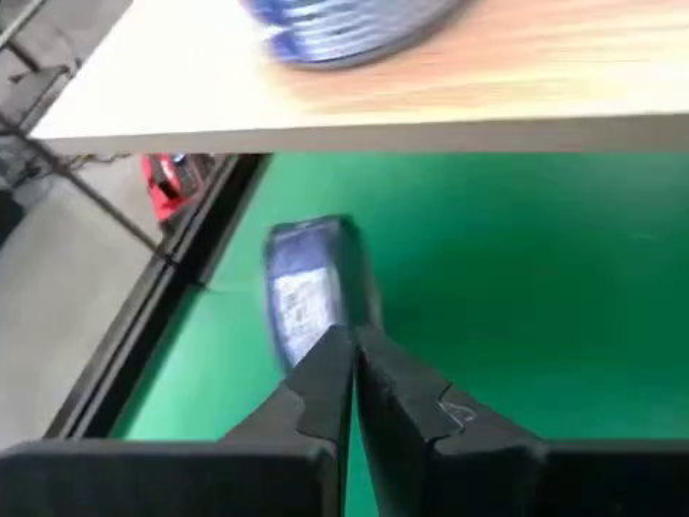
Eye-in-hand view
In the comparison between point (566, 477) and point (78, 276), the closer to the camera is point (566, 477).
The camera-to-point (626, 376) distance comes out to 20.8cm.
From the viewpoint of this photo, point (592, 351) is 21.8cm away.
